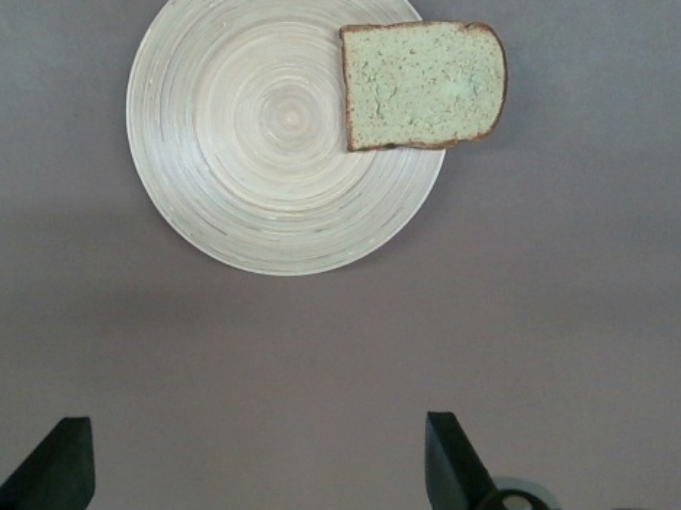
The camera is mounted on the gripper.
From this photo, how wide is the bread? 13.8 cm
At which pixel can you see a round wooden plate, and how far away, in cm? (244, 147), 55.7 cm
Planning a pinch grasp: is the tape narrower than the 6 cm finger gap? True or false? no tape visible
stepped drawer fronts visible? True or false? false
